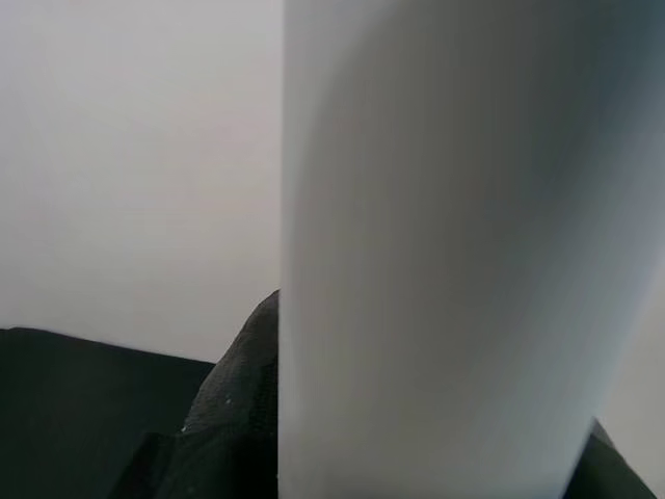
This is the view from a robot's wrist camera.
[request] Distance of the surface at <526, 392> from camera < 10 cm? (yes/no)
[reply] yes
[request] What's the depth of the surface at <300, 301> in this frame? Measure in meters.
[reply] Approximately 0.081 m.
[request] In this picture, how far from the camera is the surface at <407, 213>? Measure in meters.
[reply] Estimated at 0.063 m.
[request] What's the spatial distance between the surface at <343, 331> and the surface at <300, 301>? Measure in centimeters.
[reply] The distance is about 1.2 cm.
